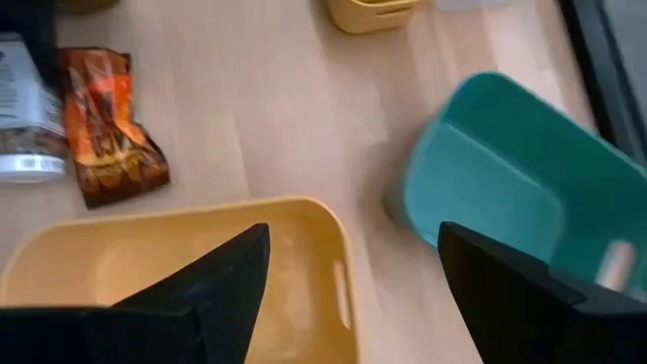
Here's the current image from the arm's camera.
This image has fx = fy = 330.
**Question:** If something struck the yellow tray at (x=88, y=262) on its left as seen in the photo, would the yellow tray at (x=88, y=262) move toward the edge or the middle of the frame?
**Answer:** The middle.

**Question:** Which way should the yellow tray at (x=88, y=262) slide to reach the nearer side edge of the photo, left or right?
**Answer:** Left.

